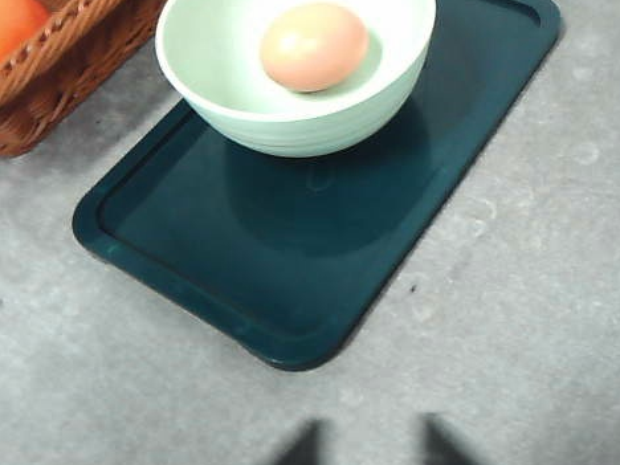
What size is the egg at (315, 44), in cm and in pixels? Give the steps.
Actual span ~ 5.2 cm
Edge pixels: (276, 83), (349, 11)
Apparent span = sqrt((349 - 276)**2 + (83 - 11)**2) = 103 px
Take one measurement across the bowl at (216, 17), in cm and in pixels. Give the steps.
Actual span ~ 11.9 cm
Edge pixels: (160, 66), (421, 66)
Apparent span = 421 - 160 = 261 px
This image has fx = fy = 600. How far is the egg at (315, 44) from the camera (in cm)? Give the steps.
Depth = focal length * actual span / apparent span = 600 * 5.2 / 103 = 30.3 cm
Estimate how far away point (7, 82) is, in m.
0.28
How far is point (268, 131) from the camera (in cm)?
26.5
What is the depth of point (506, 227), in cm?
29.5
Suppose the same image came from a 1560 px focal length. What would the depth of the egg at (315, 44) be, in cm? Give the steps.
Depth = focal length * actual span / apparent span = 1560 * 5.2 / 103 = 78.8 cm
